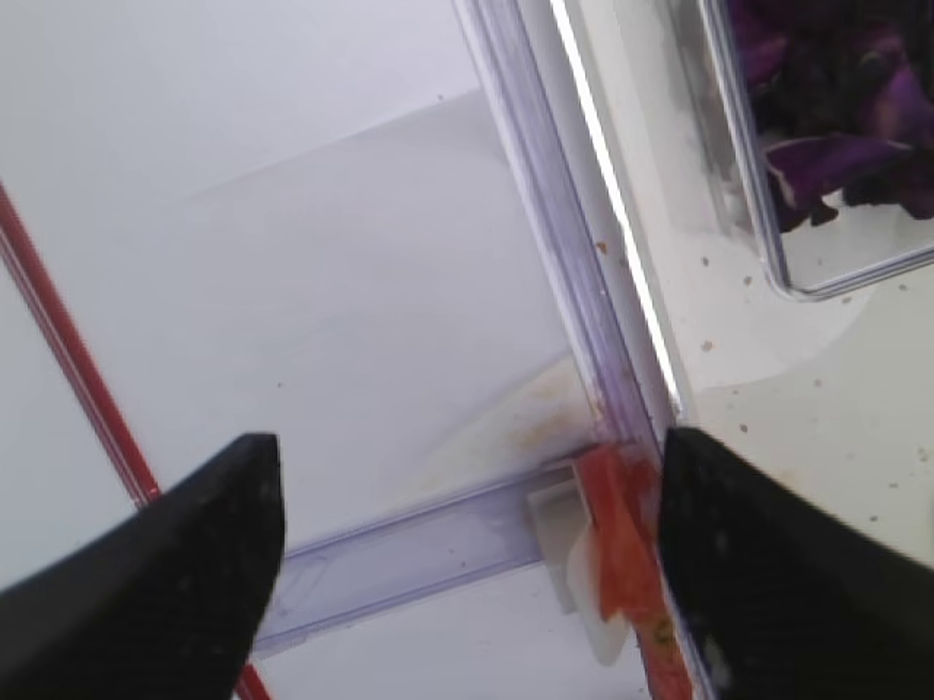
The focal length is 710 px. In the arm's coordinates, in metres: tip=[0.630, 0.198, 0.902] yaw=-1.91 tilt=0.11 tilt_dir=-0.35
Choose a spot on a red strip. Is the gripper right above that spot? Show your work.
Red strip: at (18, 251)
Spot straight below the gripper: (467, 307)
Gap right in the image ≈ -0.143 m
Gap up in the image ≈ 0.018 m
Image right, in the arm's axes = (cos(yaw), sin(yaw)) = (cos(-1.91), sin(-1.91)) = (-0.333, -0.943)
Image up, in the arm's axes = (-sin(yaw), cos(yaw)) = (0.943, -0.333)
Move = gap right · image right + gap up · image up = -0.143 · (-0.333, -0.943) + 0.018 · (0.943, -0.333) = (0.065, 0.129) m
Goal = tip + move = (0.630, 0.198) + (0.065, 0.129) = (0.695, 0.327) m
Length of the move = √(0.065² + 0.129²) = 0.144 m
Lined up (within 0.02 m)? 0.144 ≥ 0.02, so no
